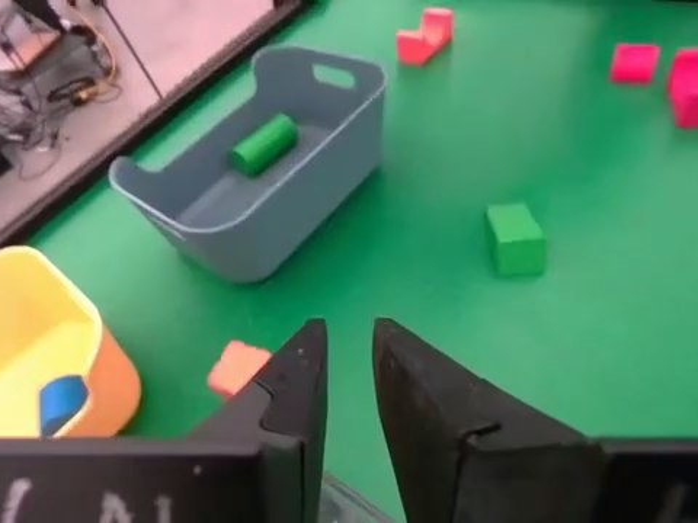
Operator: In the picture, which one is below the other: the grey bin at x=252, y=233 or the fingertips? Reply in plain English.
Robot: The fingertips appear below the grey bin at x=252, y=233 in the picture.
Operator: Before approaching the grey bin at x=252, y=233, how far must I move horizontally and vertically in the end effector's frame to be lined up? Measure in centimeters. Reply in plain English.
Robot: Move the gripper 4.6 centimeters to the left and 3.0 centimeters down.
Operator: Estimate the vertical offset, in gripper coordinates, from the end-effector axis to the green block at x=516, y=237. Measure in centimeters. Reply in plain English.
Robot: Move the gripper 3.2 centimeters down.
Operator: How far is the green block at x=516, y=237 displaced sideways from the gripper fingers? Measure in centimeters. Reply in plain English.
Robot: Approximately 12.7 centimeters to the right.
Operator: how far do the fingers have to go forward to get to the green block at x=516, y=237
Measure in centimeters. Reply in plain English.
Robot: Approx. 20.1 centimeters.
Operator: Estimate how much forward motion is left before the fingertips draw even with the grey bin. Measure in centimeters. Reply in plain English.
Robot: 20.1 centimeters forward.
